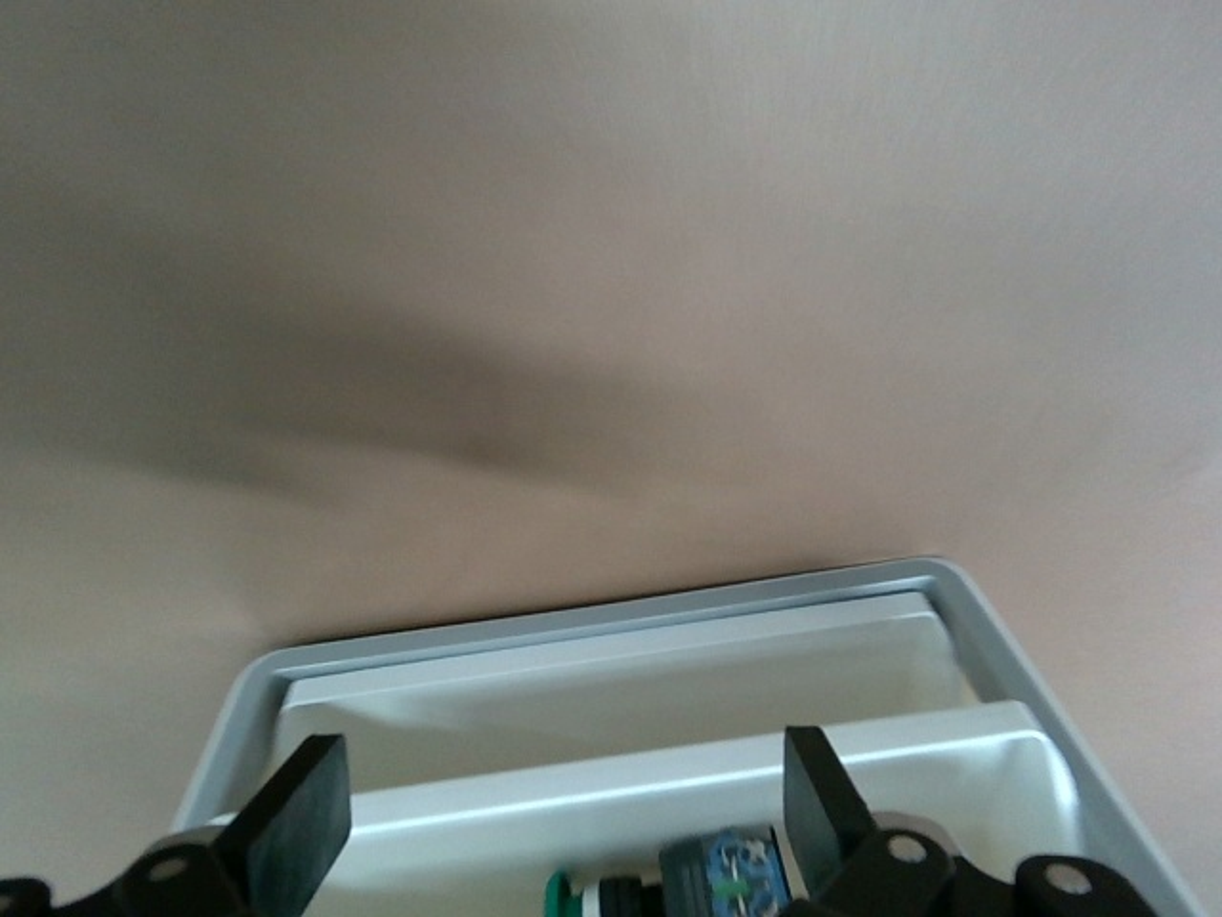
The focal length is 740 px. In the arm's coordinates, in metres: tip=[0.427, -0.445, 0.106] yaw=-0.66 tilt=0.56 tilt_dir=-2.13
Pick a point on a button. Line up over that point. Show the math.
Button: at (669, 889)
Where the gripper would land: (562, 457)
Gap right in the image ≈ 0.024 m
Gap up in the image ≈ -0.090 m
Image right, in the arm's axes = (cos(yaw), sin(yaw)) = (cos(-0.66), sin(-0.66)) = (0.790, -0.613)
Image up, in the arm's axes = (-sin(yaw), cos(yaw)) = (0.613, 0.790)
Move = gap right · image right + gap up · image up = 0.024 · (0.790, -0.613) + (-0.090) · (0.613, 0.790) = (-0.036, -0.086) m
Target = tip + move = (0.427, -0.445) + (-0.036, -0.086) = (0.391, -0.531) m
Length of the move = √((-0.036)² + (-0.086)²) = 0.093 m
Lined up to begin with (within 0.02 m)? 0.093 ≥ 0.02, so no
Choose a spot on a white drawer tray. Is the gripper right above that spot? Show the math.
White drawer tray: at (917, 747)
Where the gripper would land: (562, 457)
Gap right in the image ≈ 0.097 m
Gap up in the image ≈ -0.045 m
Image right, in the arm's axes = (cos(yaw), sin(yaw)) = (cos(-0.66), sin(-0.66)) = (0.790, -0.613)
Image up, in the arm's axes = (-sin(yaw), cos(yaw)) = (0.613, 0.790)
Move = gap right · image right + gap up · image up = 0.097 · (0.790, -0.613) + (-0.045) · (0.613, 0.790) = (0.049, -0.095) m
Target = tip + move = (0.427, -0.445) + (0.049, -0.095) = (0.476, -0.540) m
Length of the move = √(0.049² + (-0.095)²) = 0.107 m
Lined up (within 0.02 m)? 0.107 ≥ 0.02, so no
